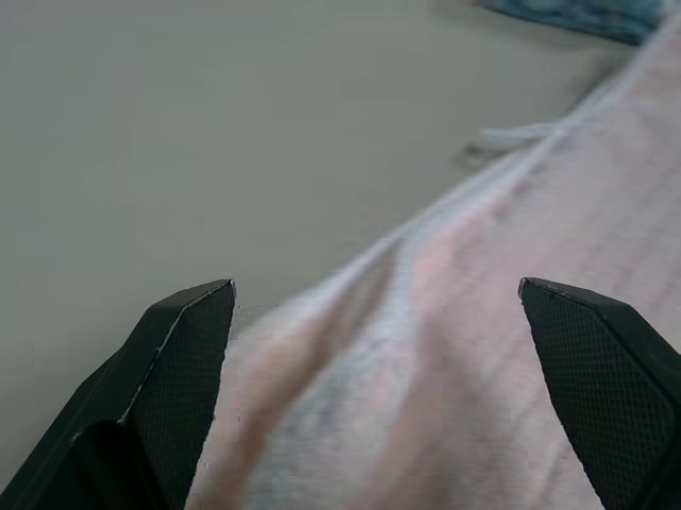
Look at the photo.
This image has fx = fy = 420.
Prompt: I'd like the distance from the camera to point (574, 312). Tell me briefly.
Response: The z-distance from the camera to point (574, 312) is 3.2 in.

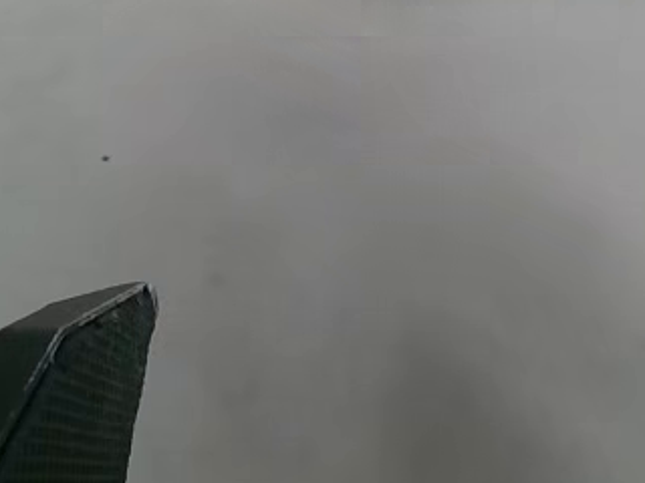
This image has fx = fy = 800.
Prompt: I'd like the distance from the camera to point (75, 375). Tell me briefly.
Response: The z-distance from the camera to point (75, 375) is 3.0 in.

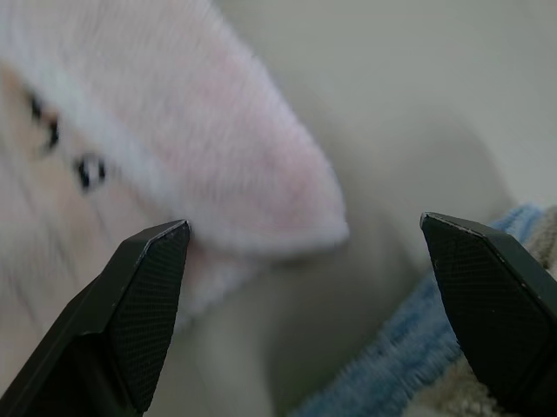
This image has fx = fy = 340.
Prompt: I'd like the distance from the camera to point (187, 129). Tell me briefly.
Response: The z-distance from the camera to point (187, 129) is 4.3 in.

